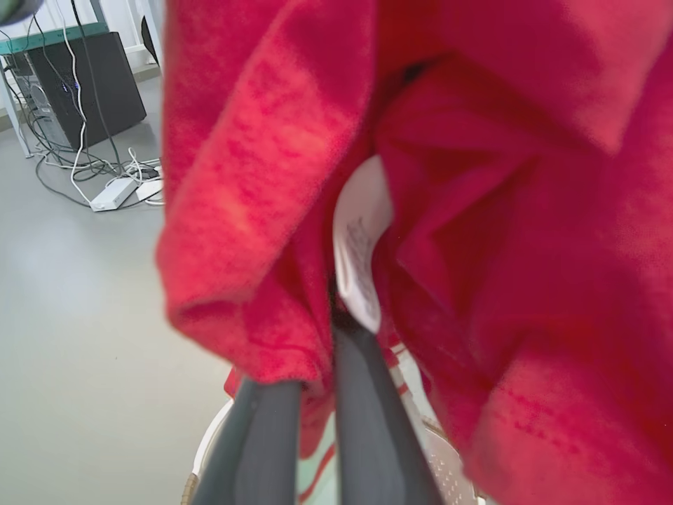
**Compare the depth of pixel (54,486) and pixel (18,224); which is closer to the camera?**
Looks like pixel (54,486).

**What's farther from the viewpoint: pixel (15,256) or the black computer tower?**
The black computer tower sits farther back.

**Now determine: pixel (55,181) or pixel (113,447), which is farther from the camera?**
Pixel (55,181), I'd say.

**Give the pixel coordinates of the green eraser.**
I can't find the green eraser in this picture.

